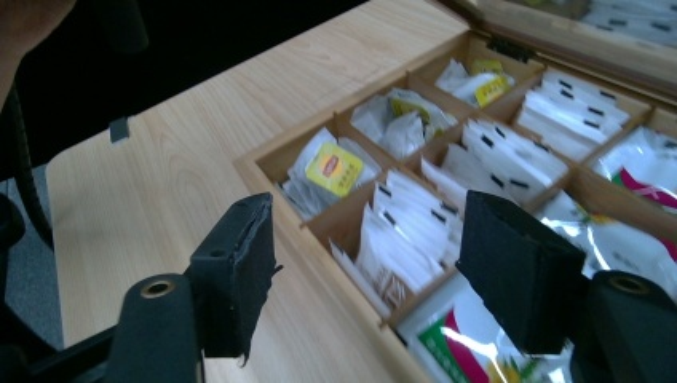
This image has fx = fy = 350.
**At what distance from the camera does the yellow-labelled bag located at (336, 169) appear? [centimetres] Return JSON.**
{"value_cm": 22.4}

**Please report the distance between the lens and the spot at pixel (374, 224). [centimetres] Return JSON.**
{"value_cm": 19.0}

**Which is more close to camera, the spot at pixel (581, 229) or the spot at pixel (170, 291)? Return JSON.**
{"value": "spot at pixel (170, 291)"}

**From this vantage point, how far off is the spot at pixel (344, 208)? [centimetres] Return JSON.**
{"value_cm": 20.0}

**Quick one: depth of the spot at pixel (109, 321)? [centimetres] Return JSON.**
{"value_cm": 26.0}

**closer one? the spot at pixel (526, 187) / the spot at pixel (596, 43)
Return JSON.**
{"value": "spot at pixel (526, 187)"}

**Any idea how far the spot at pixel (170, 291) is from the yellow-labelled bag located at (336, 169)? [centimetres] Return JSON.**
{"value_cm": 16.7}

